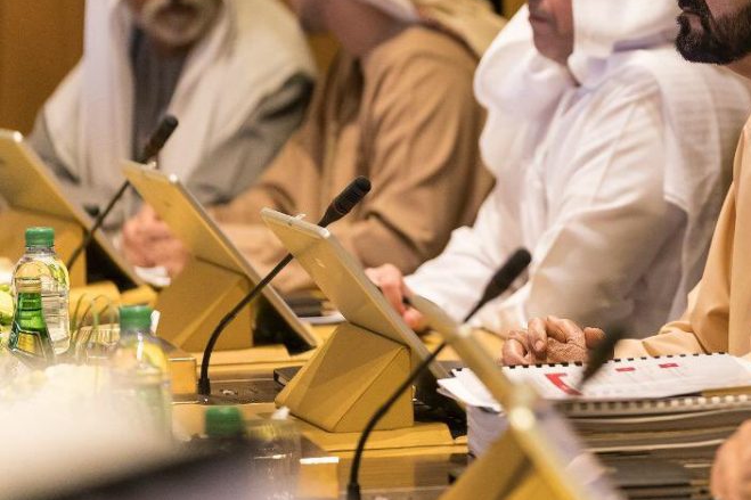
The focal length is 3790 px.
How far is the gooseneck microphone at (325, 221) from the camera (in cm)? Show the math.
Edge pixels: (364, 176), (196, 390)
True size across the line of sight ≈ 41.1 cm
Apparent size = √((364 − 196)² + (390 − 176)²) = 272 px
Depth = focal length × true size ÷ apparent size = 3790 × 41.1 ÷ 272 = 572.7 cm
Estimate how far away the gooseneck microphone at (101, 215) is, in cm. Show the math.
Edge pixels: (174, 115), (71, 268)
True size across the line of sight ≈ 35.1 cm
Apparent size = √((174 − 71)² + (268 − 115)²) = 184 px
Depth = focal length × true size ÷ apparent size = 3790 × 35.1 ÷ 184 = 723.0 cm
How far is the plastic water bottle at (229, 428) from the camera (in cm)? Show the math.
Edge pixels: (203, 432), (248, 432)
True size across the line of sight ≈ 5.1 cm
Apparent size = 248 − 203 = 45 px
Depth = focal length × true size ÷ apparent size = 3790 × 5.1 ÷ 45 = 429.5 cm
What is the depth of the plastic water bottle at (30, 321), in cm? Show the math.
Edge pixels: (34, 285), (34, 367)
True size across the line of sight ≈ 12.4 cm
Apparent size = 367 − 285 = 82 px
Depth = focal length × true size ÷ apparent size = 3790 × 12.4 ÷ 82 = 573.1 cm
